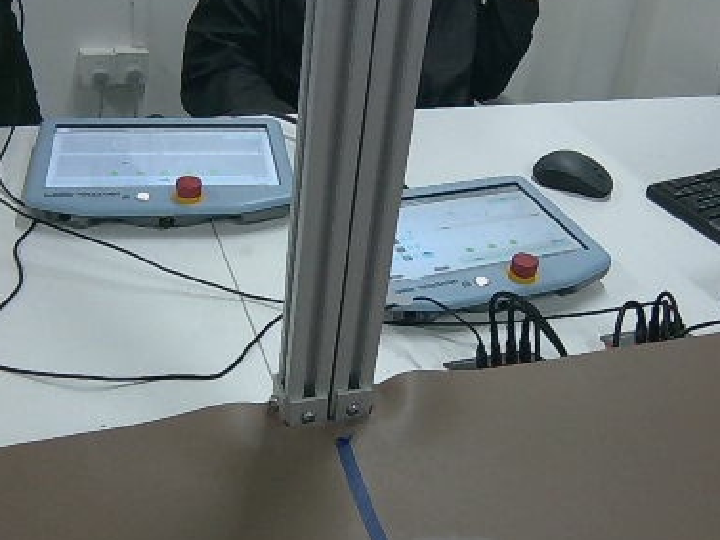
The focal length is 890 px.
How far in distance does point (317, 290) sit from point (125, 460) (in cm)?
16.7

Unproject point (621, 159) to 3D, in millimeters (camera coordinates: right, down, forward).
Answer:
(380, -161, 1275)

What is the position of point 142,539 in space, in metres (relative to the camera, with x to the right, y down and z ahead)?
(-0.128, 0.158, 0.525)

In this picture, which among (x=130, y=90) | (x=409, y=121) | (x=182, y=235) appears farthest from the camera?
(x=130, y=90)

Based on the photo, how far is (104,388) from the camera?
30.85 inches

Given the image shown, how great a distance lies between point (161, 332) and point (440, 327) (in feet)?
0.898

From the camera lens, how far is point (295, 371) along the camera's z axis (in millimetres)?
584

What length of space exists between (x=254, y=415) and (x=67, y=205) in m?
0.462

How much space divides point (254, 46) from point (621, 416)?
1.050 m

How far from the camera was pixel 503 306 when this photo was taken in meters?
0.915

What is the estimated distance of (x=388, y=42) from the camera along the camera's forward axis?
0.476 metres

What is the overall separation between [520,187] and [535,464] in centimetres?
55.8

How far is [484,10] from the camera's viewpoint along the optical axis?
161.9 cm

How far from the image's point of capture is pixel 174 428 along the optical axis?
0.599 meters

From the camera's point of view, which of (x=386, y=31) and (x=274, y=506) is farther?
(x=274, y=506)

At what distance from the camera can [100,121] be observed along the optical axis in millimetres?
1133

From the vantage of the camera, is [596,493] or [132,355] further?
[132,355]

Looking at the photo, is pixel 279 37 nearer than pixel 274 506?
No

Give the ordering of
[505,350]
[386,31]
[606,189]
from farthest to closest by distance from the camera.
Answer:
[606,189] → [505,350] → [386,31]

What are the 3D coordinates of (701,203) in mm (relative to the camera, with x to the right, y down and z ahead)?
(451, -88, 1155)

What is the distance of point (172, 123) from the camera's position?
1.152m

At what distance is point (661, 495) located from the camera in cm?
59.3

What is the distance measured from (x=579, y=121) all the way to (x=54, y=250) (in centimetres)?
81.5
